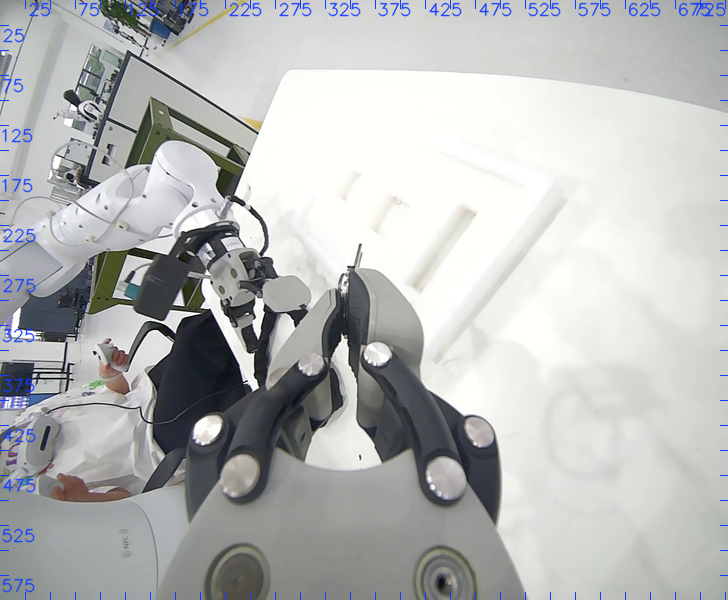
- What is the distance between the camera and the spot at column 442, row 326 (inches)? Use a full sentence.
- From where the picture was taken, the spot at column 442, row 326 is about 10.3 inches away.
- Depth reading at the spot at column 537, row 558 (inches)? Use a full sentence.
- The distance from the camera to the spot at column 537, row 558 is 8.4 inches.
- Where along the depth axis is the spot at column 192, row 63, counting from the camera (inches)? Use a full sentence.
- In camera coordinates, the spot at column 192, row 63 has a depth of 127.7 inches.
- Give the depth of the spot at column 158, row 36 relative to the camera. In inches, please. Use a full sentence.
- The estimated depth of the spot at column 158, row 36 from the camera is 160.0 inches.
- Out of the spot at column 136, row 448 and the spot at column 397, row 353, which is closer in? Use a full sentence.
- Comparing the spot at column 136, row 448 and the spot at column 397, row 353, the smaller distance from the camera belongs to the spot at column 397, row 353.
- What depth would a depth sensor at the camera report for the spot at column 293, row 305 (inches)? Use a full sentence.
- From the lens, the spot at column 293, row 305 is about 13.7 inches away.
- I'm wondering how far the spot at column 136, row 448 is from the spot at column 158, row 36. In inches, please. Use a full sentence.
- A string stretched from the spot at column 158, row 36 to the spot at column 136, row 448 would measure 247.8 inches.
